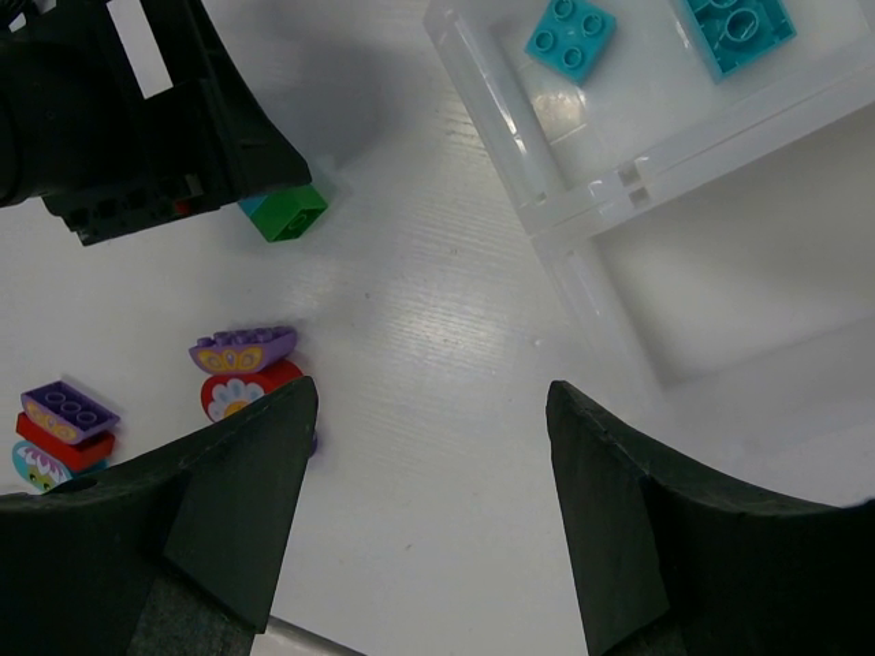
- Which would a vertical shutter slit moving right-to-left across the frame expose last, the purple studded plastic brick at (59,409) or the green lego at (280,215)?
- the purple studded plastic brick
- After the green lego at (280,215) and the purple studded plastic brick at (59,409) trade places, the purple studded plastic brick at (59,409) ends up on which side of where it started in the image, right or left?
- right
